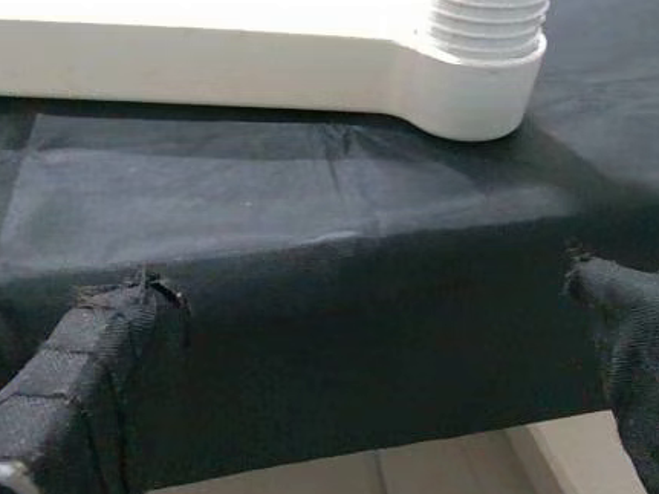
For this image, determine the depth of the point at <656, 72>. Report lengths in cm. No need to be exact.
about 30 centimeters
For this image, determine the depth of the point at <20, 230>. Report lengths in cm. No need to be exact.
about 20 centimeters
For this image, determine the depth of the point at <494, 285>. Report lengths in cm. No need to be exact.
about 22 centimeters
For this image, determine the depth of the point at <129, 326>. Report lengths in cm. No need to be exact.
about 8 centimeters
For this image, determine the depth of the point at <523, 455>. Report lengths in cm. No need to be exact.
about 84 centimeters
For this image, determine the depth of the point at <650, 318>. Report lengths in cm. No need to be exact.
about 8 centimeters
